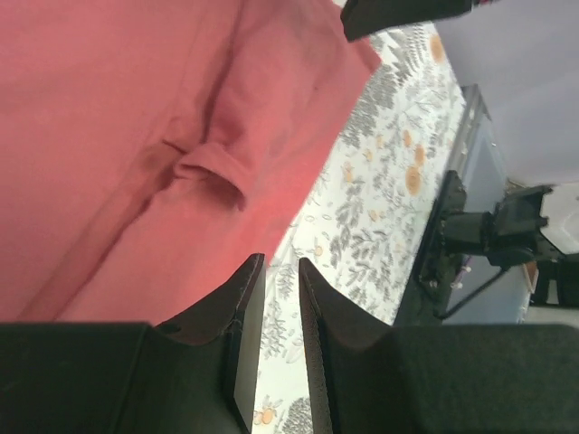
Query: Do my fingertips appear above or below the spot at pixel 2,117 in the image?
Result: below
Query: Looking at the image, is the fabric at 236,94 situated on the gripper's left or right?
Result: left
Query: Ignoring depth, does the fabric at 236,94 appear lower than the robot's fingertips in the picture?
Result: no
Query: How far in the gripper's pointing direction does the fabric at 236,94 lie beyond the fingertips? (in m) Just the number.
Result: 0.134
